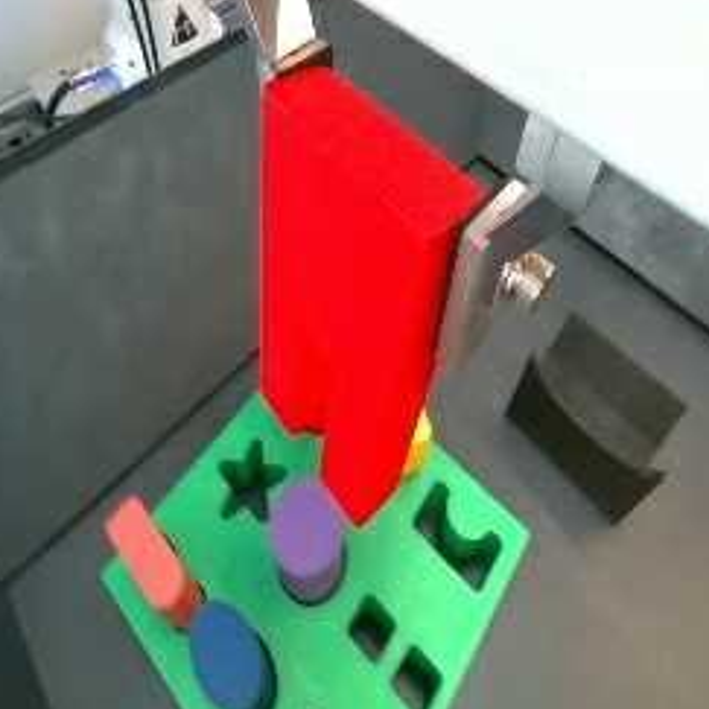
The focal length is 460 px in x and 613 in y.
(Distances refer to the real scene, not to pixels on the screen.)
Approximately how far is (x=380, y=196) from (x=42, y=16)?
876 mm

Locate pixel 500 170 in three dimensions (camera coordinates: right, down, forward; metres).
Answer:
(0.197, -0.186, 0.618)

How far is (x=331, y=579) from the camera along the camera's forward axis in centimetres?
31.3

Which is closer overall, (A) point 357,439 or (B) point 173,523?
(A) point 357,439

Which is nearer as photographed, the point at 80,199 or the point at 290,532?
the point at 290,532

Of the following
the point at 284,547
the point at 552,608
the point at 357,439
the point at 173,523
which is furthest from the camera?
the point at 552,608

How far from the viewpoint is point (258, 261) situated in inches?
18.61

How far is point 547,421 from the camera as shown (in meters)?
0.416

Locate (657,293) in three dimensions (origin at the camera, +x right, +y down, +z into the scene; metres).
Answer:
(0.351, -0.053, 0.532)

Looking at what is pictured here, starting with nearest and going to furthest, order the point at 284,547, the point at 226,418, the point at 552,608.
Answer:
the point at 284,547 < the point at 552,608 < the point at 226,418

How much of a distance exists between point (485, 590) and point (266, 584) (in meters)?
0.160

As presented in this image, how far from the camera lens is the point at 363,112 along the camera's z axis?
13.1 cm

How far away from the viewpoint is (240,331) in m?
0.467

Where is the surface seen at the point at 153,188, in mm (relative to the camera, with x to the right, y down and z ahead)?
(-184, -114, 412)

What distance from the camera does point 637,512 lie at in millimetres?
416

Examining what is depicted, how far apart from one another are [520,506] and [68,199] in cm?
44.2

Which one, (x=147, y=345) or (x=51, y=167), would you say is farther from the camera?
(x=147, y=345)

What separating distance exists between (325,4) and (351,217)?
1.500 feet

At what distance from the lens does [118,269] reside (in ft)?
1.315

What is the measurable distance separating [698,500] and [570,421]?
0.476ft

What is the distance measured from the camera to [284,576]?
0.303 metres

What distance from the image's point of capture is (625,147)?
2.59 inches

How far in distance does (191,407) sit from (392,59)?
38.0 centimetres
